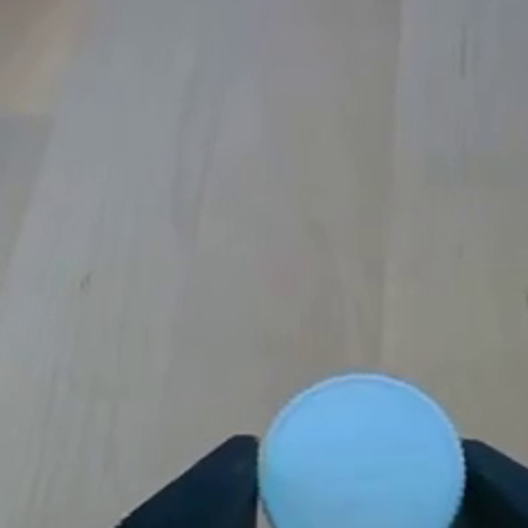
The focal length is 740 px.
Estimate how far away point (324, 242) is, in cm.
18.0
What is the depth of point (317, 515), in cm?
9.3
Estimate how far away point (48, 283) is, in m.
0.180
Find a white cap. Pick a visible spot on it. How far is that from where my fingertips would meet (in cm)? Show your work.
Where the fingertips would meet: at (357, 477), depth ≈ 11.0 cm
White cap: at (360, 467), depth ≈ 9.6 cm
Forward = object depth - fingertip depth = 9.6 - 11.0 = -1.4 cm
Right of the fingertips ≈ -0.1 cm
Down from the fingertips ≈ -0.4 cm
Distance = sqrt(forward^2 + right^2 + down^2) = sqrt((-1.4)^2 + (-0.1)^2 + (-0.4)^2) = 1.5 cm
